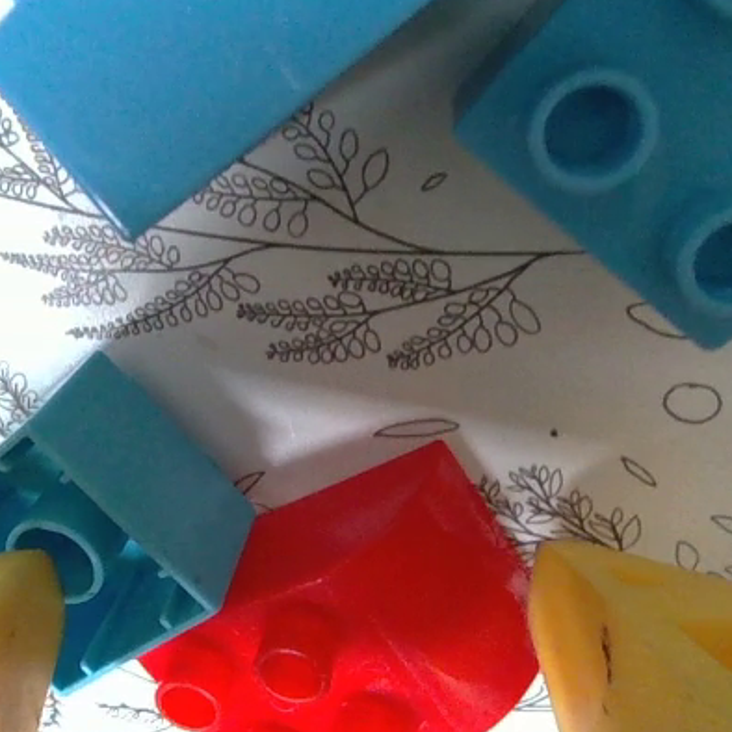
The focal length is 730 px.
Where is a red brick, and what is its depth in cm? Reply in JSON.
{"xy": [337, 628], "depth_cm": 9.0}
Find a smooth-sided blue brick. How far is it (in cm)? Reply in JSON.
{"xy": [244, 6], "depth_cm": 4.9}
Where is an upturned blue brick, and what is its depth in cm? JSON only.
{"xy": [86, 517], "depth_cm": 8.9}
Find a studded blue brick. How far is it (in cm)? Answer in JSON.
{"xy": [699, 117], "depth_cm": 5.6}
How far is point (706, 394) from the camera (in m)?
0.086
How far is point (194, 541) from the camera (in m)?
0.092
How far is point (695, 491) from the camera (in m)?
0.091
